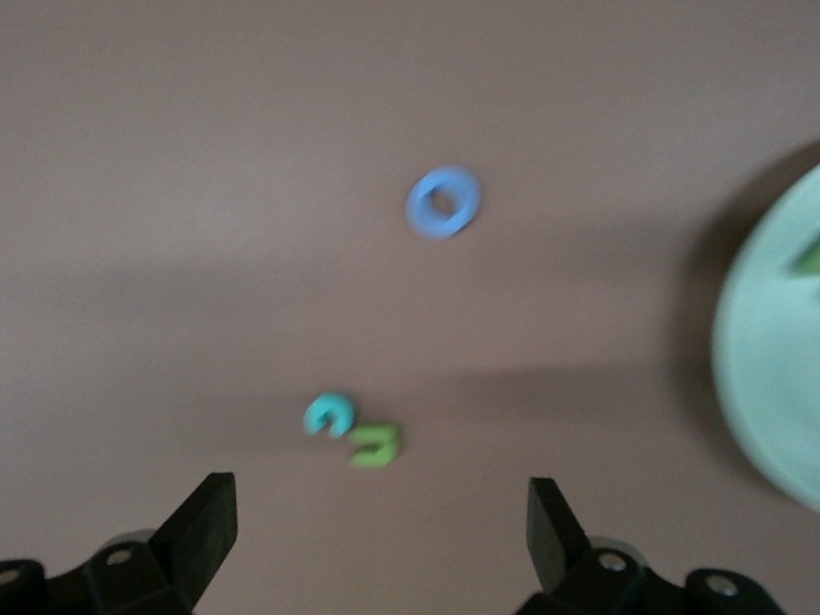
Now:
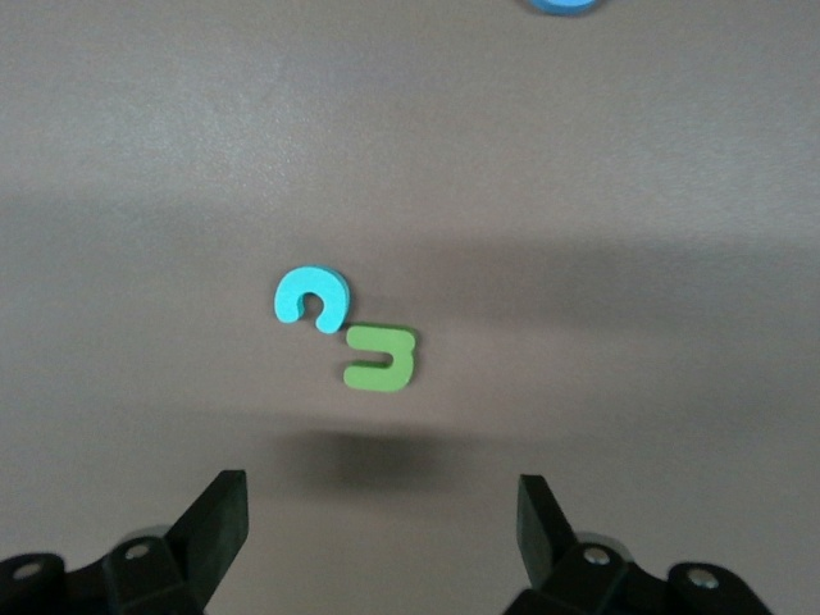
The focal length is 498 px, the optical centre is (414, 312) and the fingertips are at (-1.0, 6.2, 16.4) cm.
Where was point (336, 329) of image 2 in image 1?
[344, 432]
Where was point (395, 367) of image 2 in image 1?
[383, 449]
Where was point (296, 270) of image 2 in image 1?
[315, 402]
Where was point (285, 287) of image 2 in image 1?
[309, 413]
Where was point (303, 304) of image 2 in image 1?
[322, 420]
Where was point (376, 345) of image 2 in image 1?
[370, 437]
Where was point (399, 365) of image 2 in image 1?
[386, 448]
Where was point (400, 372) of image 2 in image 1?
[387, 453]
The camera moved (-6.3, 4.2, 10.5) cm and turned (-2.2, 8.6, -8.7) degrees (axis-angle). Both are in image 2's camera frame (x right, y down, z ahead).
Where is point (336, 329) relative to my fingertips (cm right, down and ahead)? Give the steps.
Match in image 1: (344, 432)
Lens distortion: small
Without the rotation = (344, 432) rotated by (2.2, -8.6, 8.7) degrees = (250, 398)
Parallax in x = 250 − 336 = -86 px
Pixels from centre = 250 − 414 = -164 px
Depth = (focal length × move right − pixels from centre × move ahead) / parallax = (498 × (-6.3) − (-164) × 10.5) / (-86) = (-3137.4 − (-1722)) / (-86) = -1415.4 / (-86) = 16.5 cm
Right of the camera = (x − centre x) × depth / focal length = (336 − 414) × 16.5 / 498 = -2.6 cm
Down from the camera = (y − centre y) × depth / focal length = (329 − 312) × 16.5 / 498 = 0.6 cm
From the fingertips = (right, down, depth) − fingertips = (-2.6, 0.6, 16.5) − (-1.0, 6.2, 16.4) = (-1.6, -5.6, 0.1) cm
If I closed now, would that point be between the fingertips? no
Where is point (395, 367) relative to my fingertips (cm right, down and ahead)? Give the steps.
Match in image 1: (383, 449)
Lens distortion: small
Without the rotation = (383, 449) rotated by (2.2, -8.6, 8.7) degrees = (288, 420)
Parallax in x = 288 − 395 = -107 px
Pixels from centre = 288 − 414 = -126 px
Depth = (focal length × move right − pixels from centre × move ahead) / parallax = (498 × (-6.3) − (-126) × 10.5) / (-107) = (-3137.4 − (-1323)) / (-107) = -1814.4 / (-107) = 17.0 cm
Right of the camera = (x − centre x) × depth / focal length = (395 − 414) × 17.0 / 498 = -0.6 cm
Down from the camera = (y − centre y) × depth / focal length = (367 − 312) × 17.0 / 498 = 1.9 cm
From the fingertips = (right, down, depth) − fingertips = (-0.6, 1.9, 17.0) − (-1.0, 6.2, 16.4) = (0.4, -4.3, 0.6) cm
If I closed now, would that point be between the fingertips? no
